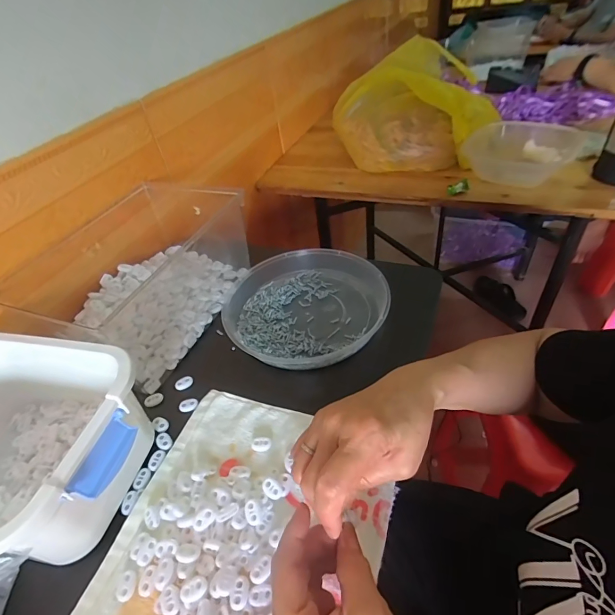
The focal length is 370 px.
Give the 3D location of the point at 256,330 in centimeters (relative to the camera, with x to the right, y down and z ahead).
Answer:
(-7.3, 3.3, 54.0)

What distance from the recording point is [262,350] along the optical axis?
19.94 inches

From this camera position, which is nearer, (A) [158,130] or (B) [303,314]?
(B) [303,314]

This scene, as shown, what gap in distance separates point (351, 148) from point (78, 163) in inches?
24.62

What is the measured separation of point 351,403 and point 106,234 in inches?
19.55

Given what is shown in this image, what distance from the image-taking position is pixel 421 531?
20.61 inches

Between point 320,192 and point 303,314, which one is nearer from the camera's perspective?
point 303,314

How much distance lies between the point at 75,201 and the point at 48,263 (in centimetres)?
9.8

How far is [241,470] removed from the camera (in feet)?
1.271

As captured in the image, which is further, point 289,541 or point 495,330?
point 495,330

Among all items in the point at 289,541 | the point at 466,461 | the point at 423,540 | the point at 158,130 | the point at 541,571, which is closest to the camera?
the point at 289,541

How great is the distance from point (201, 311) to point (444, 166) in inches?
26.08

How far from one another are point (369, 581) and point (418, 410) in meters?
0.113

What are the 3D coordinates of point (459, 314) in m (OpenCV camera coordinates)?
(0.690, 0.031, 1.705)

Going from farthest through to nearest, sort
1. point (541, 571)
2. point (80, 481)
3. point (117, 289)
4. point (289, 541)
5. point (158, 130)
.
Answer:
point (158, 130)
point (117, 289)
point (80, 481)
point (541, 571)
point (289, 541)

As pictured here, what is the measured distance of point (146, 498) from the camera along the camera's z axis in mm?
383

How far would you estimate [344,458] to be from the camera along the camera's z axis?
23.5 centimetres

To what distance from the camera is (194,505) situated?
0.365 meters

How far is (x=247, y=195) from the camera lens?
1.067 metres

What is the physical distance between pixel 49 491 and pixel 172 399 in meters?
0.195

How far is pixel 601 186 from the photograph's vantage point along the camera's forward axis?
0.757m

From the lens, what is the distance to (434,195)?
0.816 metres

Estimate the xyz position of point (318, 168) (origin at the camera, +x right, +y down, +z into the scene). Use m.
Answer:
(0.029, -0.375, 1.007)
